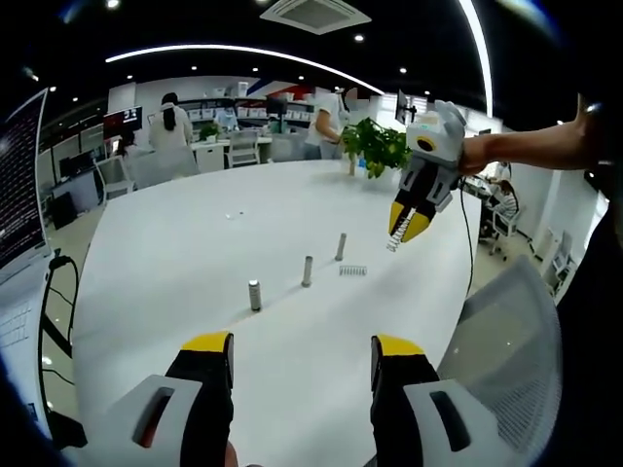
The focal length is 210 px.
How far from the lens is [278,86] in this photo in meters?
4.95

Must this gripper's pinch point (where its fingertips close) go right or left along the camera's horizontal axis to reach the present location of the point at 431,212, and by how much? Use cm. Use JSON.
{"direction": "right", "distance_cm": 16.3}

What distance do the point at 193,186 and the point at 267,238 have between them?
569 millimetres

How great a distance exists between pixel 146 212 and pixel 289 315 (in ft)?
2.03

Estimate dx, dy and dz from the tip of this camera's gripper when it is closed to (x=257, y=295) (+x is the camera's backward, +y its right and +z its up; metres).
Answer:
(-0.159, -0.072, -0.014)

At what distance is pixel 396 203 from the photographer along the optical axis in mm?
273

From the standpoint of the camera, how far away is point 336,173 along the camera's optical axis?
1113 millimetres

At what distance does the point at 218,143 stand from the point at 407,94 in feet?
18.26

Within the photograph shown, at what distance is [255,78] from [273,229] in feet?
21.01

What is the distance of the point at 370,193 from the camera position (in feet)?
2.84

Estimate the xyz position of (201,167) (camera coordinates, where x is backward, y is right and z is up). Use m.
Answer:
(-2.504, -1.494, 1.065)

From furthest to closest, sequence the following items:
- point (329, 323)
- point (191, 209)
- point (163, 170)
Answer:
point (163, 170)
point (191, 209)
point (329, 323)

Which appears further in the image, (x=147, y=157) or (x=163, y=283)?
(x=147, y=157)

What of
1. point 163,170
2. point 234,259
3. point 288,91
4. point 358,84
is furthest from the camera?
point 288,91

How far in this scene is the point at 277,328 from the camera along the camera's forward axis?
0.887 feet

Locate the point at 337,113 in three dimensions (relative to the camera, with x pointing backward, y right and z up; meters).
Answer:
(-1.415, 0.249, 1.050)

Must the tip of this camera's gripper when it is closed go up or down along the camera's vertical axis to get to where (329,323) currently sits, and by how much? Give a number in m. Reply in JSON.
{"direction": "down", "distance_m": 0.060}

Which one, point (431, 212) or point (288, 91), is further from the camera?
point (288, 91)

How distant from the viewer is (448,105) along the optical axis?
163mm

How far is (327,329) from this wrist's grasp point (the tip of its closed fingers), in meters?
0.17

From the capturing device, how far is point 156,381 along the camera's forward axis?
0.04m

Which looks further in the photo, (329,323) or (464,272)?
(464,272)

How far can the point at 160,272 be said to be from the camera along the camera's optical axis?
1.075 feet

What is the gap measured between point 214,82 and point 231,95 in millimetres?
680

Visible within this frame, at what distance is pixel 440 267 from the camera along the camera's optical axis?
426 millimetres

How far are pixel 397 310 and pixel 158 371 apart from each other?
0.37 metres

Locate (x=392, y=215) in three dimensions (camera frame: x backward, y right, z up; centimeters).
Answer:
(-27.4, 12.3, 3.9)
